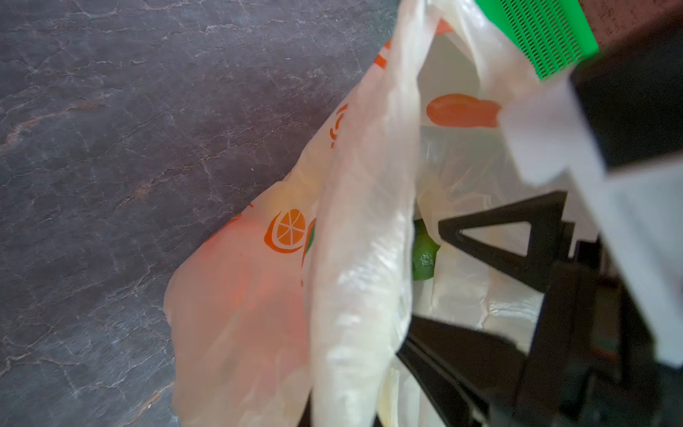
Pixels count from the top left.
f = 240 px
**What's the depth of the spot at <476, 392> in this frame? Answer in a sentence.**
The distance from the camera to the spot at <476, 392> comes out to 8.0 centimeters.

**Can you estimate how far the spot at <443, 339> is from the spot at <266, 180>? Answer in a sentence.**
The real-world distance between the spot at <266, 180> and the spot at <443, 339> is approximately 24.0 centimeters.

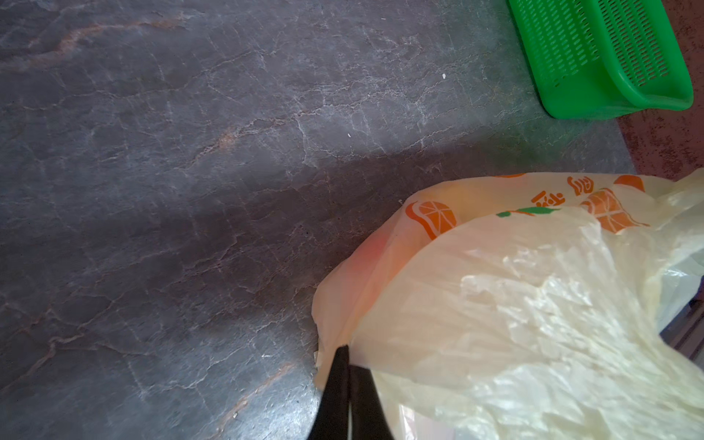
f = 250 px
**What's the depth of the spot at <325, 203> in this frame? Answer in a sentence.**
The distance from the camera to the spot at <325, 203> comes out to 21.9 centimeters.

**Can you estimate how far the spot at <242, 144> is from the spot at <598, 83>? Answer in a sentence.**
The real-world distance between the spot at <598, 83> and the spot at <242, 144> is approximately 43.8 centimeters.

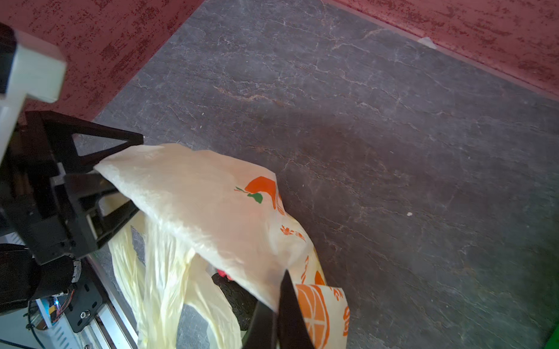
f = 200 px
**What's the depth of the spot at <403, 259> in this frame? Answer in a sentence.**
The distance from the camera to the spot at <403, 259> comes out to 31.2 centimeters.

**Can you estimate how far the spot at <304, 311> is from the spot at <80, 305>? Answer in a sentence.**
The real-world distance between the spot at <80, 305> and the spot at <304, 311> is approximately 48.5 centimeters.

